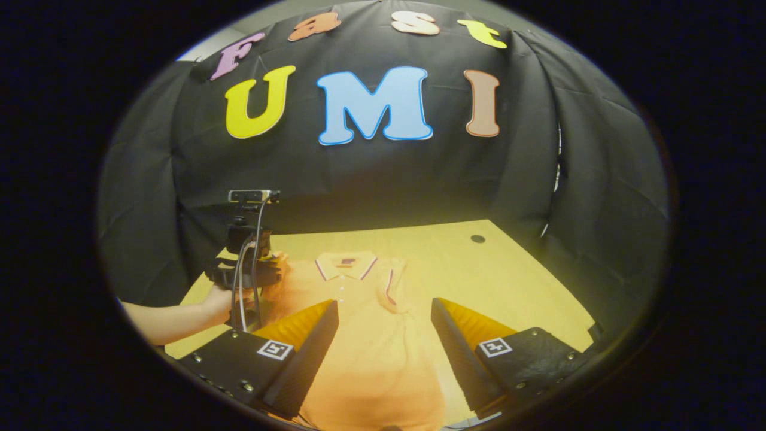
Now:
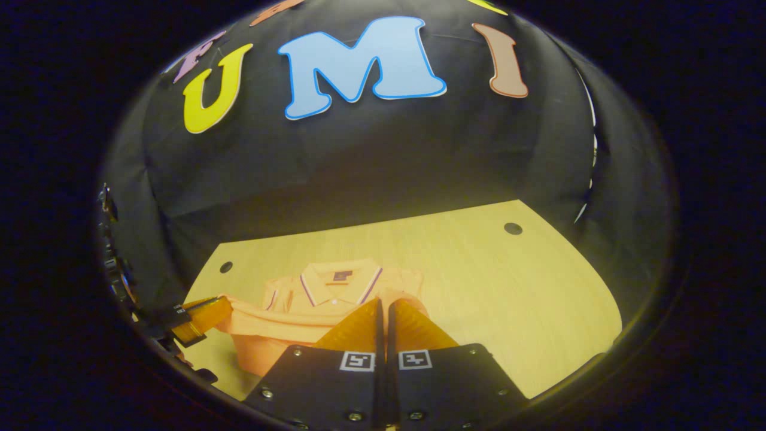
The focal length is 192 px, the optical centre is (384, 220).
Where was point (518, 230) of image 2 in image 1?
[482, 240]
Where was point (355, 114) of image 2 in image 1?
[368, 147]
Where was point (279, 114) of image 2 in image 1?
[314, 138]
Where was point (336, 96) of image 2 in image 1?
[357, 132]
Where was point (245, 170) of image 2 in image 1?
[277, 177]
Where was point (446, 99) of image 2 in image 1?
[432, 139]
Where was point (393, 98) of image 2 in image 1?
[396, 139]
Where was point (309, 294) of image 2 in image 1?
[322, 272]
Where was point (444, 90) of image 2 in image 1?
[431, 134]
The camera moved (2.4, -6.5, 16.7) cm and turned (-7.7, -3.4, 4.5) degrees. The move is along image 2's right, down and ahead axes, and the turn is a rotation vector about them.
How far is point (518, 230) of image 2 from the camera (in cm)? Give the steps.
In image 1: (482, 240)
Lens distortion: too large to triangulate
Depth by eye ~ 42.7 cm
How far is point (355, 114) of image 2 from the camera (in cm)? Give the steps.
In image 1: (368, 147)
Lens distortion: too large to triangulate
Depth by eye ~ 34.2 cm
